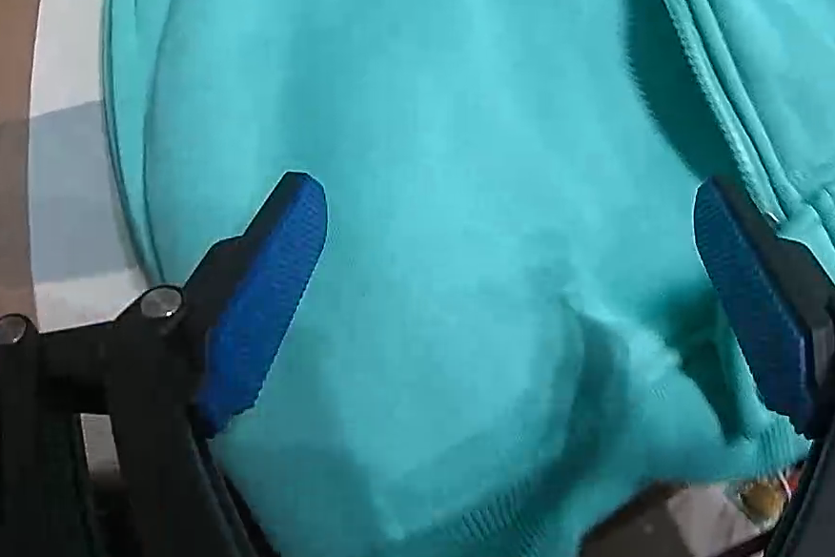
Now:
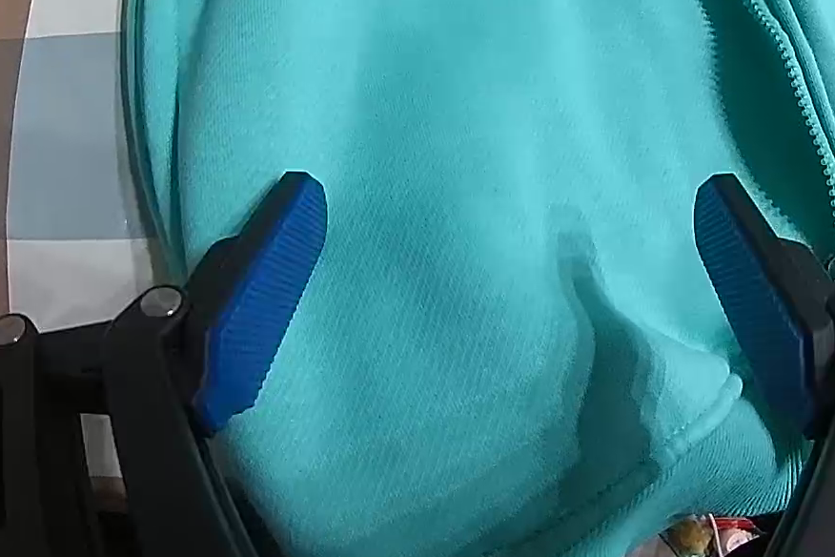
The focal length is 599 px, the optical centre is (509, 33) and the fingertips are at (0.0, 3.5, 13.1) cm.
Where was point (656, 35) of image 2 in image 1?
[578, 18]
